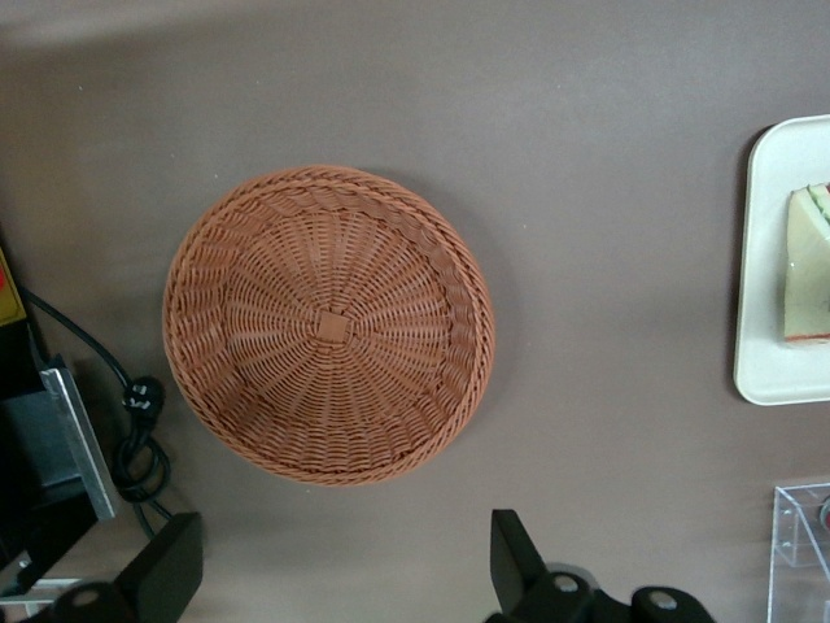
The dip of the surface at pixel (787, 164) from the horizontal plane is 1 deg.
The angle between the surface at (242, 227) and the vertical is 29 deg.
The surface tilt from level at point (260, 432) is 57 deg.
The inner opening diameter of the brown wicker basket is 273 mm.
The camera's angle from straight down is 15 deg.
